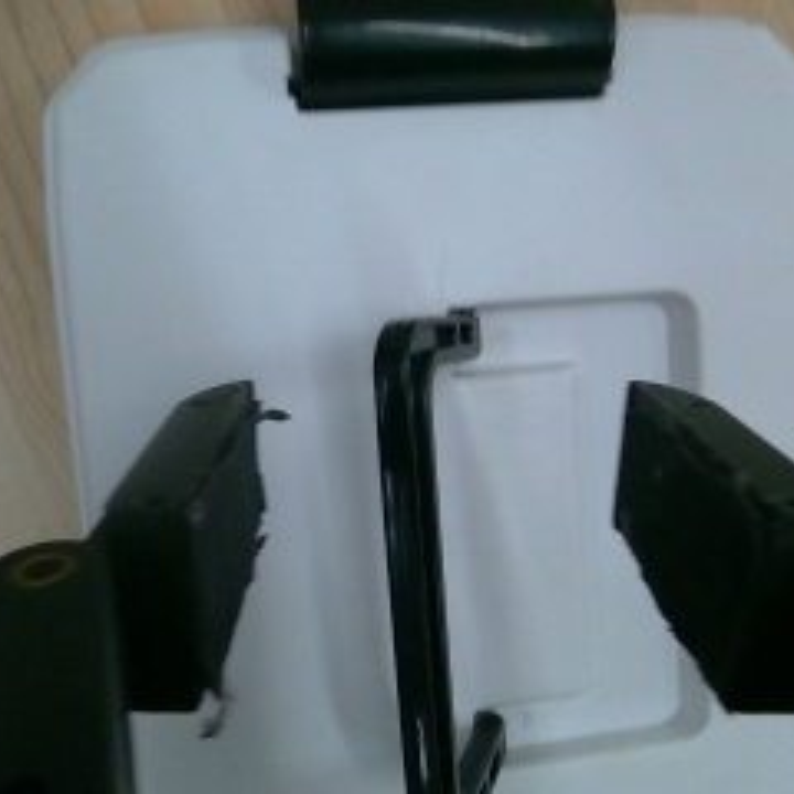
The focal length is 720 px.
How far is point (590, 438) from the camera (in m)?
0.17
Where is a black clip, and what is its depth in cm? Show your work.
Location: (451, 51)
Endpoints: (292, 54), (613, 54)
Size in pixels = 613 - 292 = 321 px
Real size ≈ 6.7 cm
Distance from the camera = focal length · real size / size in pixels = 720 · 6.7 / 321 = 15.0 cm
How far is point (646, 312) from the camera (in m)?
0.17
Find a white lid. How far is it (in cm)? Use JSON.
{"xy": [183, 216], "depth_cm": 15.0}
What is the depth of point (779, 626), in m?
0.07
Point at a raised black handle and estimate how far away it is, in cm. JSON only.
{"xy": [411, 547], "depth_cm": 12.5}
